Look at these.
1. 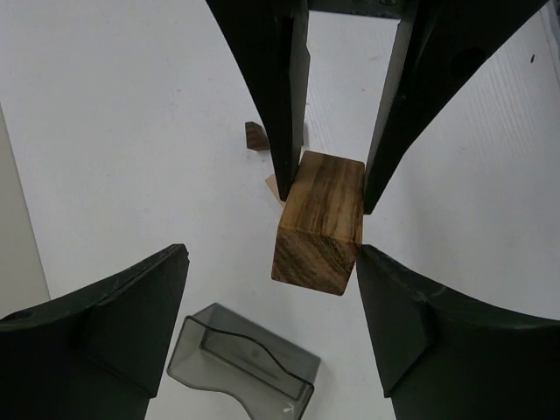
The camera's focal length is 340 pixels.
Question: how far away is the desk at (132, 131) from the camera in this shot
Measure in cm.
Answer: 45.8

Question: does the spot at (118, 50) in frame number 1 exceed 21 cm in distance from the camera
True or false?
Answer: True

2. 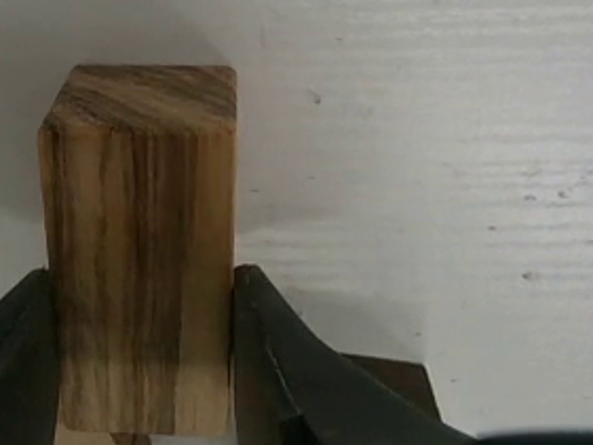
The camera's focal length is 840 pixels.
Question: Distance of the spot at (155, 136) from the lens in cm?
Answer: 12.1

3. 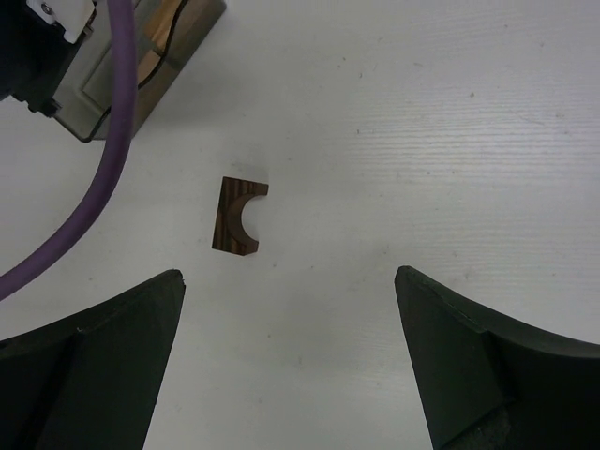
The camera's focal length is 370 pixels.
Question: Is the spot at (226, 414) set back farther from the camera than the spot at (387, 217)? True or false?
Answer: True

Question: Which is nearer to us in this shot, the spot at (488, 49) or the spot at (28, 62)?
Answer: spot at (28, 62)

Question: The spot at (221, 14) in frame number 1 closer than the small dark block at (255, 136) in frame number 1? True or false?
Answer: True

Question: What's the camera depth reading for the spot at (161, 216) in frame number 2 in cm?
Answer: 12.8

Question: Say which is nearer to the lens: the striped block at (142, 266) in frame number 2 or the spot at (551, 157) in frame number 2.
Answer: striped block at (142, 266) in frame number 2

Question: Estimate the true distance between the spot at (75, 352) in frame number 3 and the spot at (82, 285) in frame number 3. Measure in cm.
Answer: 34.2

